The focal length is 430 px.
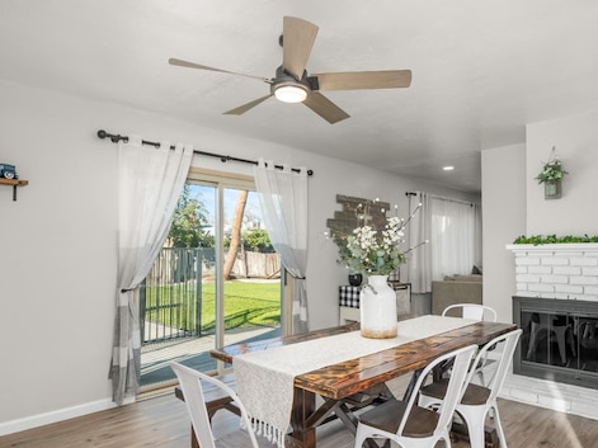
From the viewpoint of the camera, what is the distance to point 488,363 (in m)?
4.69

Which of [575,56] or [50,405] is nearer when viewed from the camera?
[575,56]

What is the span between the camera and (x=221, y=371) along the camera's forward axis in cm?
444

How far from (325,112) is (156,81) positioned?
1377 mm

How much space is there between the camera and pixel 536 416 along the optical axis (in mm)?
3314

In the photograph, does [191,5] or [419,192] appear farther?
[419,192]

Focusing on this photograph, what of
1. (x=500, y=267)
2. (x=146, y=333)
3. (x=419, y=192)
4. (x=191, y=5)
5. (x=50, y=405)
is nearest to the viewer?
(x=191, y=5)

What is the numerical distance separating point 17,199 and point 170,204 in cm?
118

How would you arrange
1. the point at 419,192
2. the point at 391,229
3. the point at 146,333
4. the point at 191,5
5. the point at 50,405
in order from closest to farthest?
the point at 191,5 < the point at 391,229 < the point at 50,405 < the point at 146,333 < the point at 419,192

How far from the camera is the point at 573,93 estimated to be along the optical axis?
340 cm

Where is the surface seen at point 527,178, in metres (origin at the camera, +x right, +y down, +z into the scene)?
(2.25, -0.44, 4.23)

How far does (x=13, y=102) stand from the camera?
324 cm

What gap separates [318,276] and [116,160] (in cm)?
276

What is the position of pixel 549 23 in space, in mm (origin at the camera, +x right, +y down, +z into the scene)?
(1352, -1078, 2375)

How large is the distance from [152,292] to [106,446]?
4.63 ft

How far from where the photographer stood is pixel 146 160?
387 cm

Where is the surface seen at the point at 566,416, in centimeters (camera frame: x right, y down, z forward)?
(213, 153, 331)

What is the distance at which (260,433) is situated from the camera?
1.97m

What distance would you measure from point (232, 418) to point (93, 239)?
1844 millimetres

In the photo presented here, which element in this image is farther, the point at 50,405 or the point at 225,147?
the point at 225,147

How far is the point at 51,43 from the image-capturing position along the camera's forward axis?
2.65 meters

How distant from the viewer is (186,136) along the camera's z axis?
13.7 feet

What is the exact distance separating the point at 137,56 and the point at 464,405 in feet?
9.45
